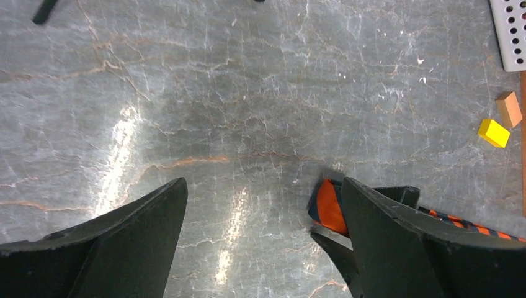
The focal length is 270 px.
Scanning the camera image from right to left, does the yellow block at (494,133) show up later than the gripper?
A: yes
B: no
B

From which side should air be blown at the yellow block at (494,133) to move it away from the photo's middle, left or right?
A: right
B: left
B

